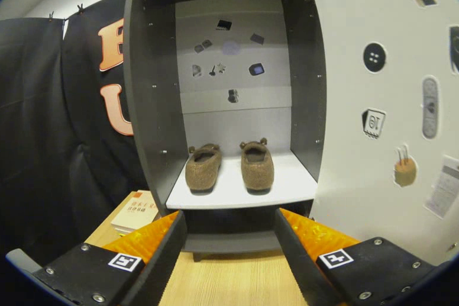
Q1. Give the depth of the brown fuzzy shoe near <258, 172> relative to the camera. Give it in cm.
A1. Approximately 38.1 cm

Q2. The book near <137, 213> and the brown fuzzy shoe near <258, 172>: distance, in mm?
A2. Approximately 468 mm

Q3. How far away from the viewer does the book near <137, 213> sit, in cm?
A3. Approximately 55.6 cm

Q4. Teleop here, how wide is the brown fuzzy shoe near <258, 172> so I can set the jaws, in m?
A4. Approximately 0.067 m

